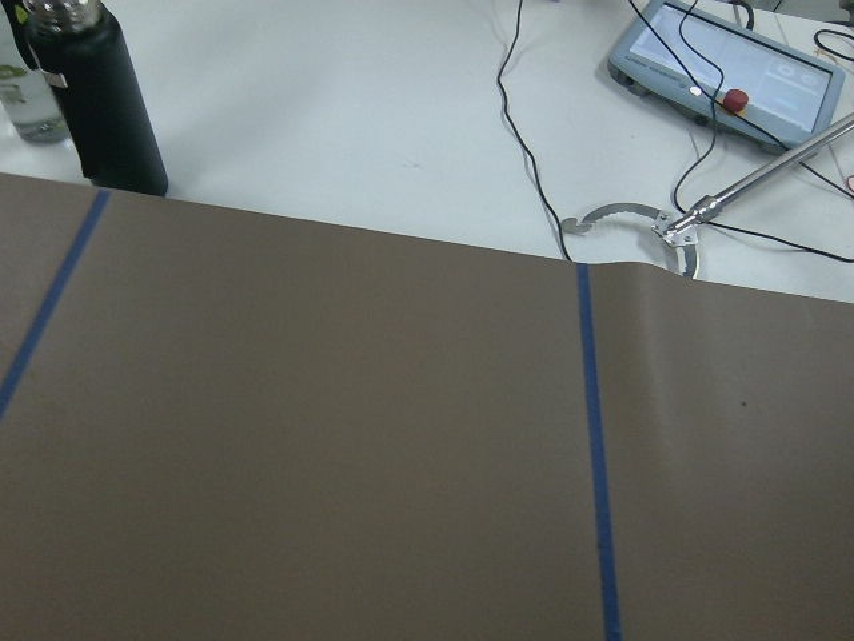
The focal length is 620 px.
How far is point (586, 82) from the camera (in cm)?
84.5
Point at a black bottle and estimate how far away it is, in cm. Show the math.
Position in the image: (100, 99)
Endpoints: (61, 108), (138, 84)
Size in the image = √((138 - 61)² + (108 - 84)²) = 81 px
True size ≈ 6.7 cm
Distance from the camera = focal length · true size / size in the image = 620 · 6.7 / 81 = 51.3 cm
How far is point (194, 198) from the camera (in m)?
0.65
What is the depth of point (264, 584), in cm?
36.5
